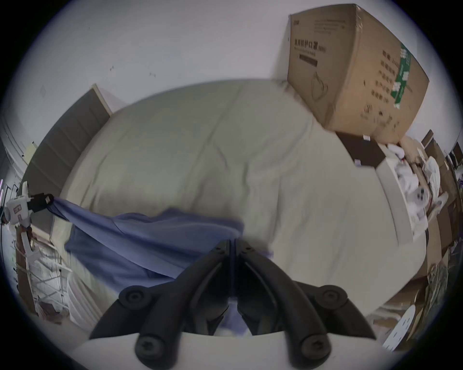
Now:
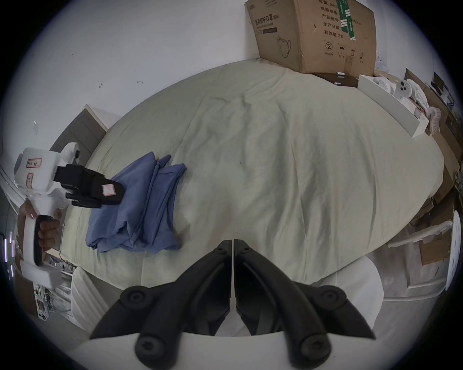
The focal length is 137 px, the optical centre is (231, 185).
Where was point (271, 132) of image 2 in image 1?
[255, 244]
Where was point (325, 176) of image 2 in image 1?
hidden
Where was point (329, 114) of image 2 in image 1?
[322, 227]
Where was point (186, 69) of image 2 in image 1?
[204, 72]
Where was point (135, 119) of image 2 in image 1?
[136, 124]
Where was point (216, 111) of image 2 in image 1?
[213, 181]
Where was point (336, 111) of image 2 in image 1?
[333, 221]
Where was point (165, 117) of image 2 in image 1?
[162, 152]
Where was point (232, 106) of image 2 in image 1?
[231, 179]
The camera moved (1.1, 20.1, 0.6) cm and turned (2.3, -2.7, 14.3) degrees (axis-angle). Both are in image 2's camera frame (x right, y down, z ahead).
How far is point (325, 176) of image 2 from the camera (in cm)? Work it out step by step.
In image 1: hidden, so can't triangulate
Estimated depth: about 16.0 cm
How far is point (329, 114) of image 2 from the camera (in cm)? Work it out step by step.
In image 1: (322, 227)
Lens distortion: too large to triangulate
Estimated depth: about 22.1 cm
